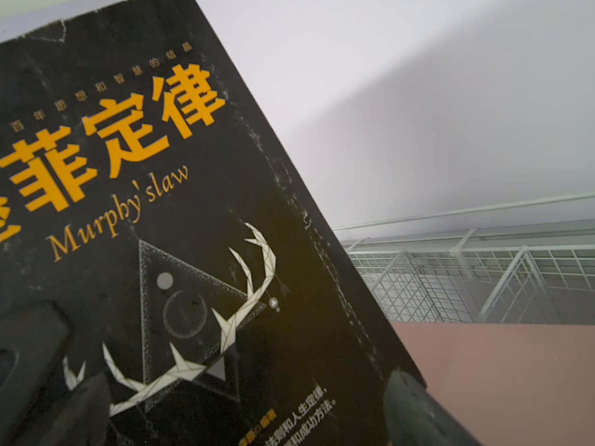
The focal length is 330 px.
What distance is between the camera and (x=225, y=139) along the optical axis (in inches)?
5.27

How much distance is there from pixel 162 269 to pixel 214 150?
0.049m

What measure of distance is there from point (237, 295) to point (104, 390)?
5.6 cm

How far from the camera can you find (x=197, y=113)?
0.427 feet

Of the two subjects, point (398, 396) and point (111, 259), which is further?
point (111, 259)

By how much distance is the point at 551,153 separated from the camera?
0.276 m

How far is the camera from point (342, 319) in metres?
0.148

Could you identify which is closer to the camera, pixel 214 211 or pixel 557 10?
pixel 214 211

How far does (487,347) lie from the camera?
18.8cm

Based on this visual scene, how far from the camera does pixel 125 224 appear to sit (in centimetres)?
11.8

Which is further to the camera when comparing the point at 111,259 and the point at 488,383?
the point at 488,383

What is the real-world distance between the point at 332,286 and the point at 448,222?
253 mm

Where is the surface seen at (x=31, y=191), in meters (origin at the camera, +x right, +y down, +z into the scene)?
(-0.094, -0.010, 0.105)

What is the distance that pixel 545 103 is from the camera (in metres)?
0.262

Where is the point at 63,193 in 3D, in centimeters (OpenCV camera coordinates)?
(-8.5, -1.0, 10.9)

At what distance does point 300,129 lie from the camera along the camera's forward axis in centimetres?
45.2

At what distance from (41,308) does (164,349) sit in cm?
4.5

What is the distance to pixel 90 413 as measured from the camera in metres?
0.083

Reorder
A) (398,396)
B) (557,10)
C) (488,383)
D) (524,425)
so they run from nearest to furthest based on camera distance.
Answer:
(398,396) → (524,425) → (488,383) → (557,10)

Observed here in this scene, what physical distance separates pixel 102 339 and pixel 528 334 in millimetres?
194

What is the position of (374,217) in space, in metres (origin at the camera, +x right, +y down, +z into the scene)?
(0.090, -0.007, 0.433)

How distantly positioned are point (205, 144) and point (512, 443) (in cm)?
15.7

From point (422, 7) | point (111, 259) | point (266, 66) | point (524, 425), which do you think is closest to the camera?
point (111, 259)
